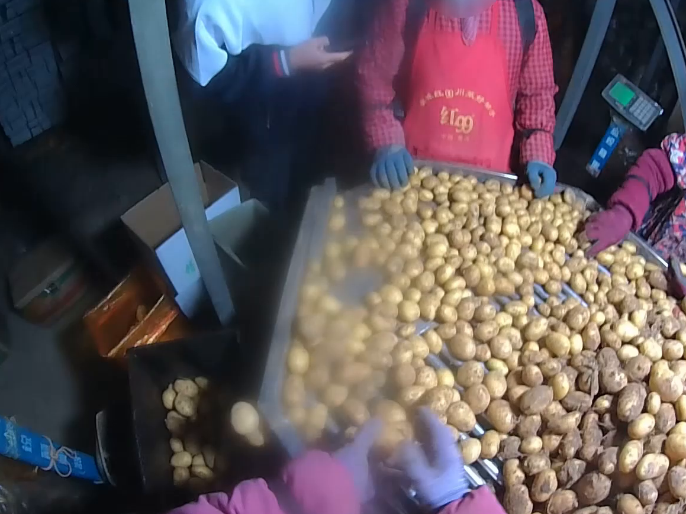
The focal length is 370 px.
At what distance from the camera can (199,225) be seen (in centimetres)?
62.6

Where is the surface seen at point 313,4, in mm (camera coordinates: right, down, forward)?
(-75, -612, 729)

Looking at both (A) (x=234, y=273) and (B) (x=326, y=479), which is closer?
(B) (x=326, y=479)

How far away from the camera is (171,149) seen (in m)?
0.49

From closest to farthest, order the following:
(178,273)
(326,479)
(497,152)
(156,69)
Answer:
(326,479) < (156,69) < (497,152) < (178,273)

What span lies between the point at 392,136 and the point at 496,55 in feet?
1.18

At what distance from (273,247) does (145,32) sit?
996 millimetres

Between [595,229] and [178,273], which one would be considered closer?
[595,229]

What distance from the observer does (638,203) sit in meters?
0.67

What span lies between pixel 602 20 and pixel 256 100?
1.38 metres

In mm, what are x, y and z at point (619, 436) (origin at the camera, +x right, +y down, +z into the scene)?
(404, 264, 371)

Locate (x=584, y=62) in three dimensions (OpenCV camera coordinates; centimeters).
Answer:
(95.0, -77.7, 105.5)

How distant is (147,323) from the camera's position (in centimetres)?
92.1

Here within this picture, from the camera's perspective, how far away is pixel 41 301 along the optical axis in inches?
55.64

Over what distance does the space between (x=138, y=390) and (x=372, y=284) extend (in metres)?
0.55

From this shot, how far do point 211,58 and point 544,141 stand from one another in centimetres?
86.4

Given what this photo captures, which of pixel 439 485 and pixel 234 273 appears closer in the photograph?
pixel 439 485

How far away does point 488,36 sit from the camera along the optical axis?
72.8 cm

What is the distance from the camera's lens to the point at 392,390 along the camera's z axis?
21.81 inches

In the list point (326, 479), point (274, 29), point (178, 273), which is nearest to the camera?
point (326, 479)

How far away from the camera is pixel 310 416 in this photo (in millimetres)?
520

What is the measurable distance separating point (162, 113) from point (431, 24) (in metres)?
0.69

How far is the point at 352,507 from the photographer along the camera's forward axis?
0.33 m
